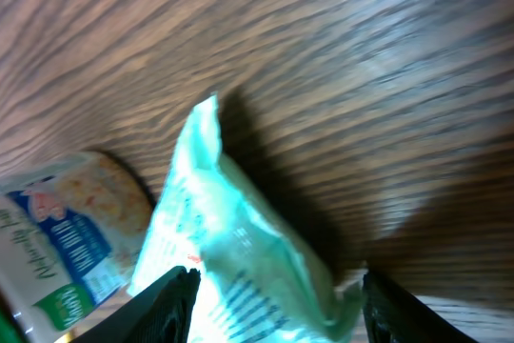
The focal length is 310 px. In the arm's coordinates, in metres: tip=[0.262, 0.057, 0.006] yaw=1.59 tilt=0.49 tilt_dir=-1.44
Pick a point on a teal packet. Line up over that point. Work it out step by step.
Teal packet: pixel (268, 300)
Where the gripper would land: (279, 283)
Offset right in the picture ≈ 0.002 m
Offset up in the picture ≈ 0.002 m
Picture right, in the arm's axes = (cos(yaw), sin(yaw)) = (cos(1.59), sin(1.59)) = (-0.019, 1.000)
Picture up, in the arm's axes = (-sin(yaw), cos(yaw)) = (-1.000, -0.019)
Move = offset right × picture right + offset up × picture up = 0.002 × (-0.019, 1.000) + 0.002 × (-1.000, -0.019) = (-0.002, 0.002) m
Target = tip + move = (0.262, 0.057) + (-0.002, 0.002) = (0.260, 0.059) m
Length of the move = √((-0.002)² + 0.002²) = 0.003 m
Lined up before moving (within 0.02 m)? 0.003 < 0.02, so yes
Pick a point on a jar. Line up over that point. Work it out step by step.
Jar: pixel (66, 211)
Where the gripper would land: (279, 283)
Offset right in the picture ≈ -0.082 m
Offset up in the picture ≈ 0.009 m
Picture right, in the arm's axes = (cos(yaw), sin(yaw)) = (cos(1.59), sin(1.59)) = (-0.019, 1.000)
Picture up, in the arm's axes = (-sin(yaw), cos(yaw)) = (-1.000, -0.019)
Move = offset right × picture right + offset up × picture up = -0.082 × (-0.019, 1.000) + 0.009 × (-1.000, -0.019) = (-0.007, -0.082) m
Target = tip + move = (0.262, 0.057) + (-0.007, -0.082) = (0.255, -0.025) m
Length of the move = √((-0.007)² + (-0.082)²) = 0.082 m
Lined up before moving (within 0.02 m)? 0.082 ≥ 0.02, so no
